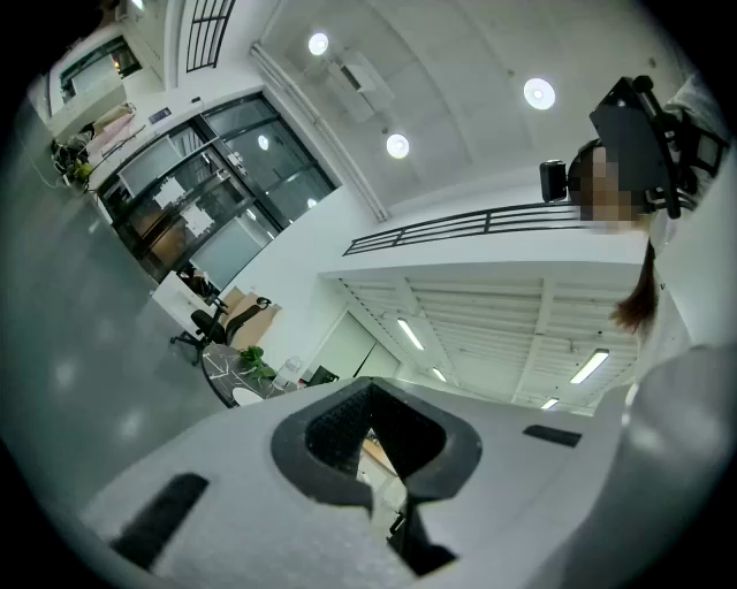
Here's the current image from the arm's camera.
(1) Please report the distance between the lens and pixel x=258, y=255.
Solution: 3.03 m.
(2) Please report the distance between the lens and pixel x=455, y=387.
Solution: 5.28 m.
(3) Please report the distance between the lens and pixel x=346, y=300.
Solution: 4.44 m.
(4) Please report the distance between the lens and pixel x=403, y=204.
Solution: 4.22 m.
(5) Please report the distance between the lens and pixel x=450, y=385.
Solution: 5.35 m.
